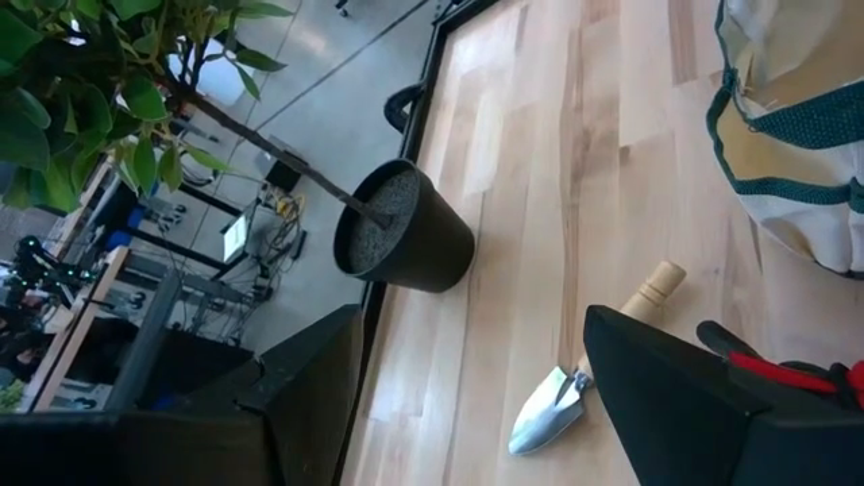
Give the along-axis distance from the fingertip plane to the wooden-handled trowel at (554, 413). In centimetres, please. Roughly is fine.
Approximately 15 cm.
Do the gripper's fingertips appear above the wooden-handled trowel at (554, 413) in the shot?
Yes.
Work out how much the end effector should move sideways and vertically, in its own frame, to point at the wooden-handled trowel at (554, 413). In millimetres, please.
Move the gripper 73 mm to the right and 161 mm down.
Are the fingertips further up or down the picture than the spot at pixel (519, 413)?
In the picture, the fingertips appear further up.
